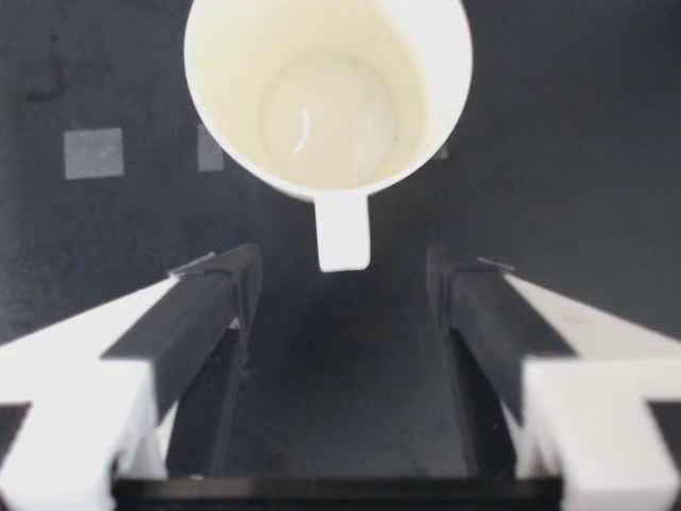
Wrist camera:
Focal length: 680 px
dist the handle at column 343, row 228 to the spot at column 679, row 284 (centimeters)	15.7
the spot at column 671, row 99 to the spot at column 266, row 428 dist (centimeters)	21.1
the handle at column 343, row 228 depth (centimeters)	19.8
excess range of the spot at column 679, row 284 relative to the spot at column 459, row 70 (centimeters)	7.0
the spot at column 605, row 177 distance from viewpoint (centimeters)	27.5
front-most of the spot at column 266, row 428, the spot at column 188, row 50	spot at column 188, row 50
